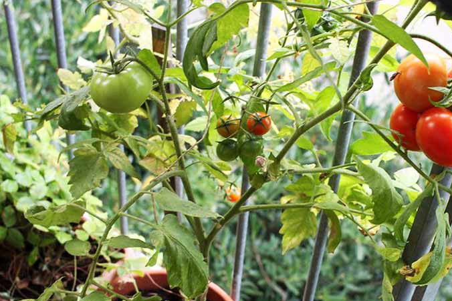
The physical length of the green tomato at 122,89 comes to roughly 64 millimeters.
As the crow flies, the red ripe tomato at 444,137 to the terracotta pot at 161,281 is 660 millimeters.
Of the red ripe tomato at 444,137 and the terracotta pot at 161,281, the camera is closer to the red ripe tomato.
